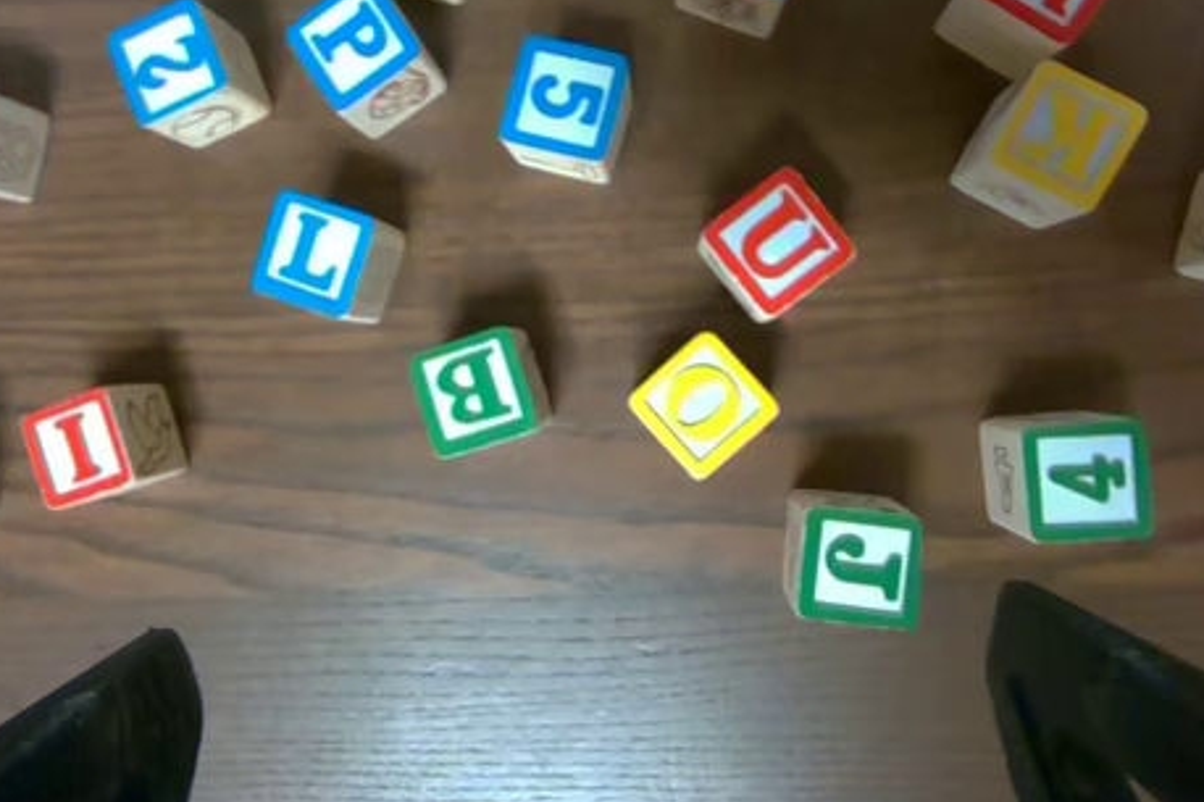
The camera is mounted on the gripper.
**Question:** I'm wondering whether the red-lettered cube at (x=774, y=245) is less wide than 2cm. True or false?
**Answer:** false

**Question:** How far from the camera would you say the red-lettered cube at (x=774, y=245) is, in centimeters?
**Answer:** 22.6cm

